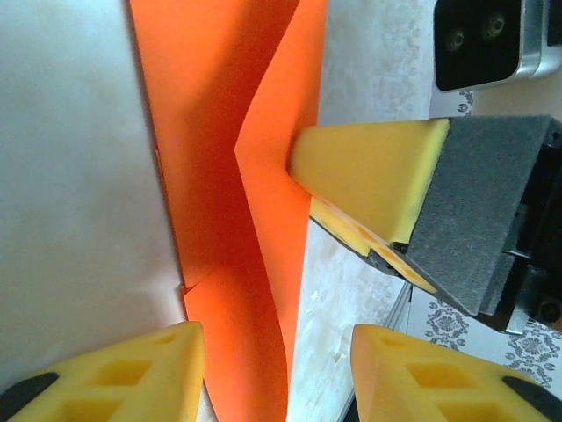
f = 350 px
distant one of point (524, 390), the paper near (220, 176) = the paper near (220, 176)
